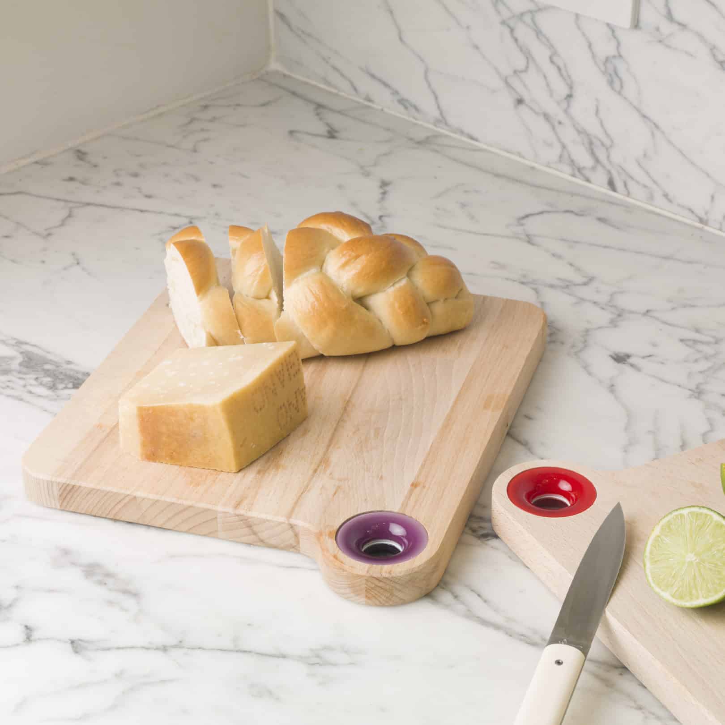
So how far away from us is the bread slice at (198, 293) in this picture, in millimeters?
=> Estimated at 967 mm.
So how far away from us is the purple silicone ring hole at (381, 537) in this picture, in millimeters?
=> Estimated at 854 mm.
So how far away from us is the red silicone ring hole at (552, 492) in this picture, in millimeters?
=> Estimated at 885 mm.
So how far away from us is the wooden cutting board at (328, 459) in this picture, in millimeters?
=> Estimated at 899 mm.
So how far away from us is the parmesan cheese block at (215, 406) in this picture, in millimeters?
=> Estimated at 864 mm.
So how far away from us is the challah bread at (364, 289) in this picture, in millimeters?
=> Estimated at 960 mm.
